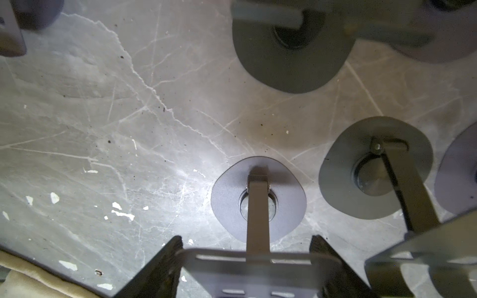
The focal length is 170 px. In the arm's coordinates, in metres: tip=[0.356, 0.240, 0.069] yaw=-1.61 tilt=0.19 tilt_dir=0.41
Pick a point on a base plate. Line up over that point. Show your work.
Base plate: at (343, 196)
Spot straight below the gripper: (244, 245)
Gap right in the picture ≈ 0.082 m
Gap up in the picture ≈ -0.002 m
Picture right, in the arm's axes = (cos(yaw), sin(yaw)) = (cos(-1.61), sin(-1.61)) = (-0.039, -0.999)
Picture up, in the arm's axes = (-sin(yaw), cos(yaw)) = (0.999, -0.039)
Move = gap right · picture right + gap up · picture up = 0.082 · (-0.039, -0.999) + (-0.002) · (0.999, -0.039) = (-0.005, -0.082) m
Target = tip + move = (0.356, 0.240) + (-0.005, -0.082) = (0.351, 0.158) m
Length of the move = √((-0.005)² + (-0.082)²) = 0.082 m
Already lined up (within 0.02 m)? 0.082 ≥ 0.02, so no
